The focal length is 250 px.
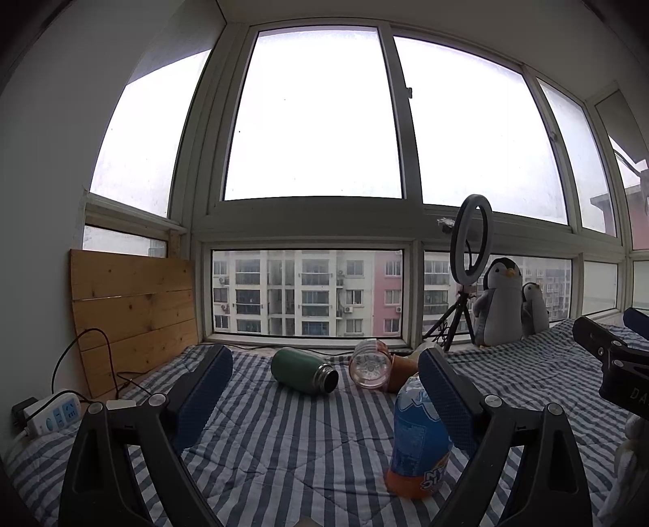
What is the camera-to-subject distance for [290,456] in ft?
0.800

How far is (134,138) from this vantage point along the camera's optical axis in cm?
44.9

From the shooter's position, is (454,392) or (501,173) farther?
(501,173)

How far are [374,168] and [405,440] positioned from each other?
0.772 meters

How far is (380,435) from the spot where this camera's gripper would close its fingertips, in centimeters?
25.8

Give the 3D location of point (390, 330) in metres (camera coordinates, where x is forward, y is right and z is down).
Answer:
(0.801, 0.214, 0.180)

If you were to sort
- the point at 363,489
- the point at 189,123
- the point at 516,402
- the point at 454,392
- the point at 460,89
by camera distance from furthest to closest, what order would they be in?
1. the point at 460,89
2. the point at 189,123
3. the point at 516,402
4. the point at 363,489
5. the point at 454,392

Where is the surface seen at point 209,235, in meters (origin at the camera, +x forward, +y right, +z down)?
(0.744, -0.378, -0.134)

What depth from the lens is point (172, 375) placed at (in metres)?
0.435

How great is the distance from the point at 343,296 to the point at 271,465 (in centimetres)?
61.1

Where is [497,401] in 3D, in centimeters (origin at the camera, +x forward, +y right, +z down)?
(6.2, 5.9, 4.3)

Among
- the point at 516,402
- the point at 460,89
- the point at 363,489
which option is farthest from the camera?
the point at 460,89

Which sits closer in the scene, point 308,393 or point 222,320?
point 308,393

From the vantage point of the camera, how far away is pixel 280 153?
765 mm

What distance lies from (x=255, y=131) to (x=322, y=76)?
361 mm

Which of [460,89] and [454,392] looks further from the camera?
[460,89]

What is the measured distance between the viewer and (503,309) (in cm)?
64.5

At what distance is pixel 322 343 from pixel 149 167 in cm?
76.5

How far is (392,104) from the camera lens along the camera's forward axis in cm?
74.5

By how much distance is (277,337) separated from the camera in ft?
2.660

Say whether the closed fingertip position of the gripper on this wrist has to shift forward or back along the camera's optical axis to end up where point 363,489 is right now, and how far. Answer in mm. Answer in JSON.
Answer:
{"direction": "forward", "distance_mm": 57}

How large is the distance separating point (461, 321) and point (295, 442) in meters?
0.692

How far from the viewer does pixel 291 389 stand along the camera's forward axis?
1.465 feet

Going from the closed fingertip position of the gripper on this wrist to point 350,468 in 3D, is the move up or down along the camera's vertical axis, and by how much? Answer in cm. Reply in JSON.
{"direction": "down", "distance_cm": 18.5}

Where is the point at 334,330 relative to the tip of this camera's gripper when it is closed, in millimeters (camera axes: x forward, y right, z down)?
(677, 29, 142)

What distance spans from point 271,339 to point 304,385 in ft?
1.321

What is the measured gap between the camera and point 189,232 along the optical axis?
73.4cm
